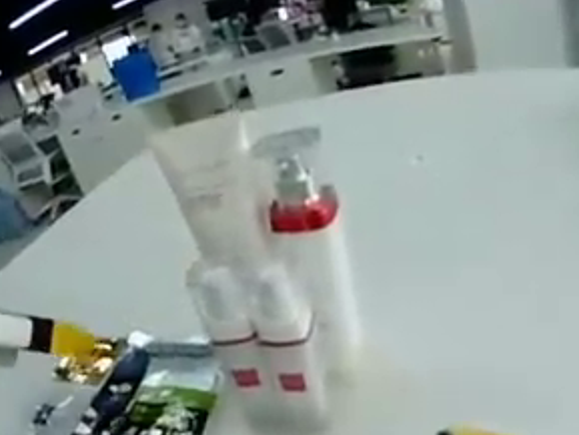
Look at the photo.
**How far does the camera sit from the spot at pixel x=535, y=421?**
0.204 meters from the camera.

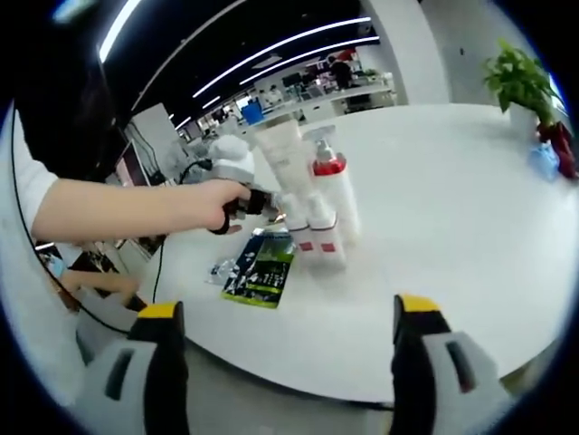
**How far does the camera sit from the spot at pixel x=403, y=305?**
0.079 meters from the camera.

